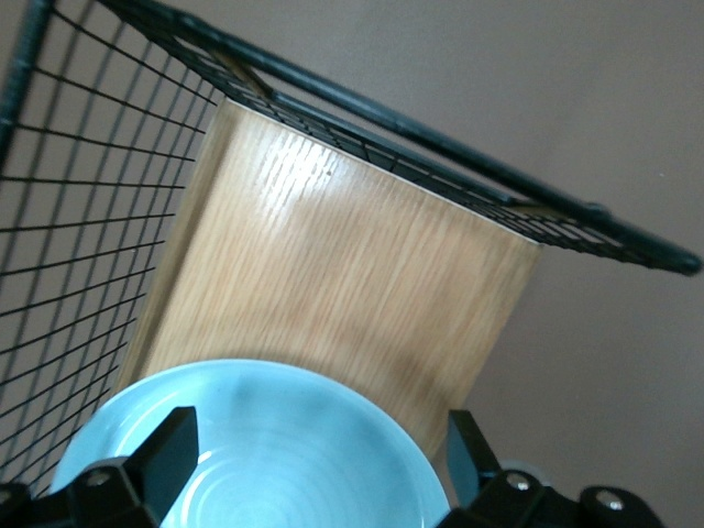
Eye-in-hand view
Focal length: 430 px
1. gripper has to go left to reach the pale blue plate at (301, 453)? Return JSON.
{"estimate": true}
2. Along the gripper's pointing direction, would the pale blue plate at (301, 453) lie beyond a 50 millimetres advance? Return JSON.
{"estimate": false}
